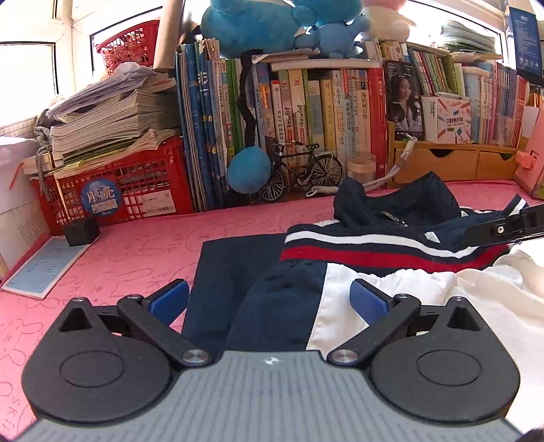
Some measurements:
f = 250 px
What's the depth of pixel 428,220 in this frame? 29.8 centimeters
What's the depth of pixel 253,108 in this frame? 40.0 centimeters
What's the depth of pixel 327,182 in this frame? 45.4 centimeters
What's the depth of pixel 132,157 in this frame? 36.7 centimeters
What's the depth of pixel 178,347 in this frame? 6.3 centimeters
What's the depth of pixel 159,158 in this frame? 37.3 centimeters
